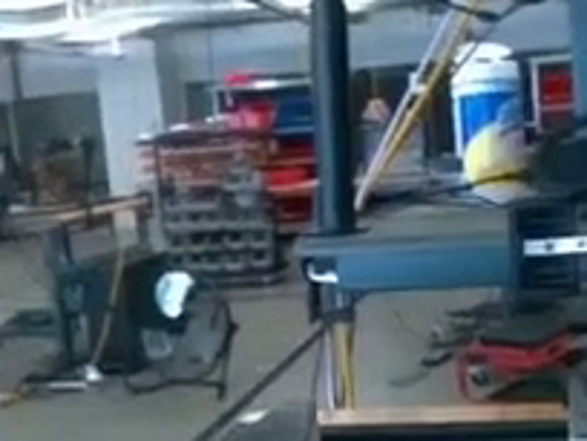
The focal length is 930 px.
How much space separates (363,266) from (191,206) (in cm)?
368.0

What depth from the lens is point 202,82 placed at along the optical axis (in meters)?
5.170

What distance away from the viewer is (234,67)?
5.162m

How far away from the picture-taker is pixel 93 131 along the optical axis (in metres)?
5.121

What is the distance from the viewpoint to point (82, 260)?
4541 millimetres

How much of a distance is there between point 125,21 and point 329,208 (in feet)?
14.007

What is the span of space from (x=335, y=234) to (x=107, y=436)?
267.3 centimetres

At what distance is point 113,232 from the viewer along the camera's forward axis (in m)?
4.769

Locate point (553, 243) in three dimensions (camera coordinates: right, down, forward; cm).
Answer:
(16.0, 1.4, 55.9)

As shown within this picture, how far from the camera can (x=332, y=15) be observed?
1066 mm

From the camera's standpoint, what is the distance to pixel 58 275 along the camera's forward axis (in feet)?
14.151

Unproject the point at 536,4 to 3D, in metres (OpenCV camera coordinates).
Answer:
(0.352, -0.310, 1.331)

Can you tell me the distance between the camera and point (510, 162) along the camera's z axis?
134.4 centimetres

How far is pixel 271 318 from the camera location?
463.1 cm

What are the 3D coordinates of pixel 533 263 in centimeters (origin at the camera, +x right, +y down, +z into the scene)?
(14.9, 2.7, 56.5)

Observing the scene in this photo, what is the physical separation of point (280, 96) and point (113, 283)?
55.02 inches
